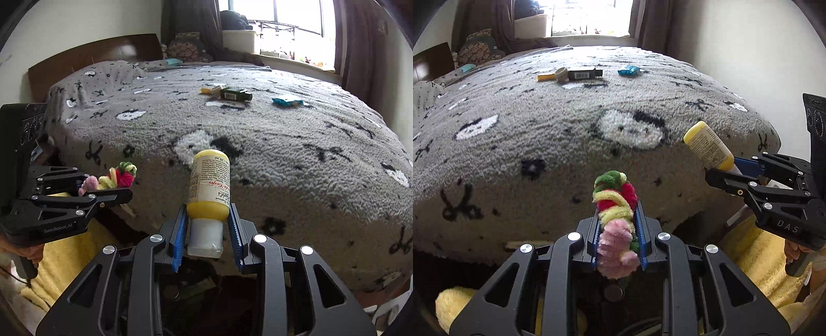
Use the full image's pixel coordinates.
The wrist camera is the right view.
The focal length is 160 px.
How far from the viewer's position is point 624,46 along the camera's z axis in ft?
4.72

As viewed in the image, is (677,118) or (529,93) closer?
(677,118)

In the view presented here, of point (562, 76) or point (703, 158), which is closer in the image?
point (703, 158)

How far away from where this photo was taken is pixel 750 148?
25.8 centimetres

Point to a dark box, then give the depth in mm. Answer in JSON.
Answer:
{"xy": [584, 74], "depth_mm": 319}

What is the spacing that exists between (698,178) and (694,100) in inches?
6.96

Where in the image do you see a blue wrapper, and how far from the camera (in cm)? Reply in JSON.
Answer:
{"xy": [629, 71], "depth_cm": 37.4}

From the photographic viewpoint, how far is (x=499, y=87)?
31.5 cm

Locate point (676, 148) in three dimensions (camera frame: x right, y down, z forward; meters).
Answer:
(0.074, -0.024, 0.198)

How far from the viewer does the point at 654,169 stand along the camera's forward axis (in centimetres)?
18.9

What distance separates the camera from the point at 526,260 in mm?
54

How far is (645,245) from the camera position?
0.242 ft

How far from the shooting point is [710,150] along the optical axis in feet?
0.42

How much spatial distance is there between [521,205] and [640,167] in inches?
5.57

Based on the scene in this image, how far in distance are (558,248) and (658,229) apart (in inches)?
2.19

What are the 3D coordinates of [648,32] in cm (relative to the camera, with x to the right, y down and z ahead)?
(31.3, -148.1, 128.1)

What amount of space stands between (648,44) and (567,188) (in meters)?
1.90

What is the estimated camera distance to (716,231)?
2.038ft

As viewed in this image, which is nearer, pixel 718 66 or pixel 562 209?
pixel 562 209
